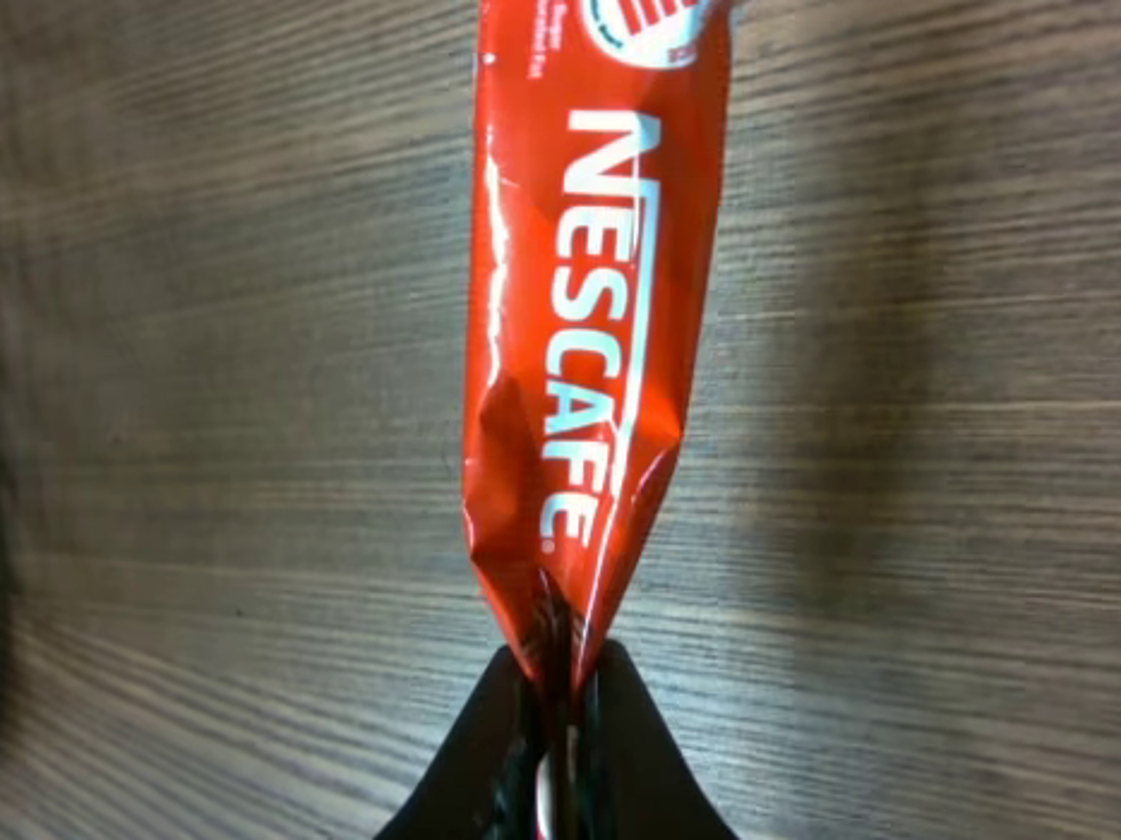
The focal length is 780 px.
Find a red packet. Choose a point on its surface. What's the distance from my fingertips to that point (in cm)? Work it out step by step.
Where the fingertips would meet: pixel (558, 686), depth ≈ 9.5 cm
Red packet: pixel (603, 46), depth ≈ 7.6 cm
Forward = object depth − fingertip depth = 7.6 − 9.5 = -1.9 cm
Right of the fingertips ≈ 0.5 cm
Down from the fingertips ≈ -6.9 cm
Distance = √(forward² + right² + down²) = √((-1.9)² + 0.5² + (-6.9)²) = 7.2 cm
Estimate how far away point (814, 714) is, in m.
0.13
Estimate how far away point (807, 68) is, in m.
0.12
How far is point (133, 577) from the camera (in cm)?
22.2
